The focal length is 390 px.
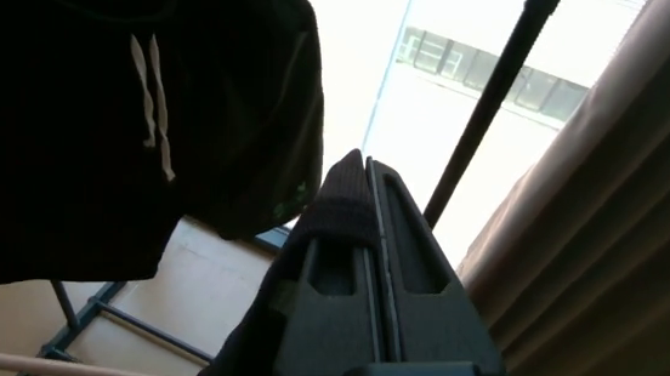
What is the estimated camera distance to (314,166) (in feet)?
2.25

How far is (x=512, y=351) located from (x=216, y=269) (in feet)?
3.14

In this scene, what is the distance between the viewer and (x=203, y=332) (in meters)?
1.20

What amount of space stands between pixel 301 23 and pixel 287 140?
17.5cm

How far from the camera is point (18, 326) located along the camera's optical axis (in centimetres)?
112.9

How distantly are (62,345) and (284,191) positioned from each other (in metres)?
0.93

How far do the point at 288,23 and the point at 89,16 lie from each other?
20.5cm

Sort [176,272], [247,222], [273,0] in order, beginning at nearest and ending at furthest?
[273,0], [247,222], [176,272]

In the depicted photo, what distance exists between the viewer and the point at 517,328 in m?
1.02

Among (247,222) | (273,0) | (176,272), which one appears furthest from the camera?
(176,272)

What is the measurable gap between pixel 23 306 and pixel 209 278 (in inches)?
21.44

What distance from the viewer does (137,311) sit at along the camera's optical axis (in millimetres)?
1199

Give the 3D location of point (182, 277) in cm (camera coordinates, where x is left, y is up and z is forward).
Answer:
(51.2, -30.0, 131.1)

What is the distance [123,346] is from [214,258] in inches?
15.13

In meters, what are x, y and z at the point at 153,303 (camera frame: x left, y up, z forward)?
(0.572, -0.365, 1.225)

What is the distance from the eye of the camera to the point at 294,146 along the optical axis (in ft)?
1.97

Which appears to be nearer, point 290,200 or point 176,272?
point 290,200

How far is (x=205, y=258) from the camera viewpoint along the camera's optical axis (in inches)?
54.37

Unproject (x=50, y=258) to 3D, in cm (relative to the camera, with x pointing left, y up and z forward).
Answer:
(45.0, -11.2, 61.2)

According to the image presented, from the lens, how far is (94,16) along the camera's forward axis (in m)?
0.38

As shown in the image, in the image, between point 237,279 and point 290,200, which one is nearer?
point 290,200

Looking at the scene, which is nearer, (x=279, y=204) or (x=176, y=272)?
(x=279, y=204)

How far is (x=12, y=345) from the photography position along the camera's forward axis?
108.9cm
